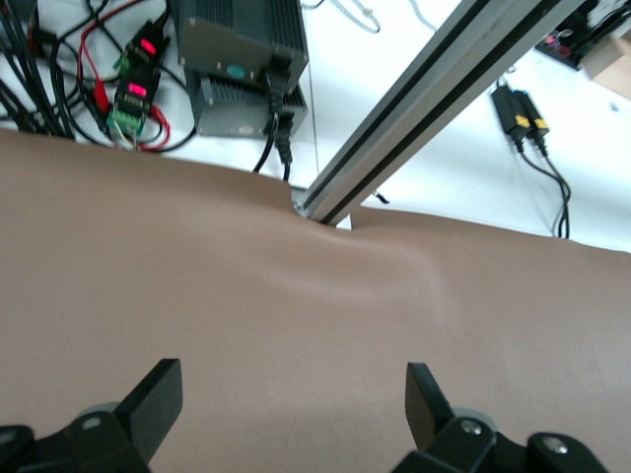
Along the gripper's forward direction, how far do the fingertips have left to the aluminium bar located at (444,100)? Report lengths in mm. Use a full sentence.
The approach-axis offset between the TCP and the aluminium bar located at (444,100) is 99 millimetres.
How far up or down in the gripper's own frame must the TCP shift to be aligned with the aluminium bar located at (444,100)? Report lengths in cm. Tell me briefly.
It's 14.7 centimetres up.
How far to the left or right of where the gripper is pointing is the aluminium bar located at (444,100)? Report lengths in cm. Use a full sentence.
The lateral shift required before the jaws line up with the aluminium bar located at (444,100) is 9.2 centimetres to the right.
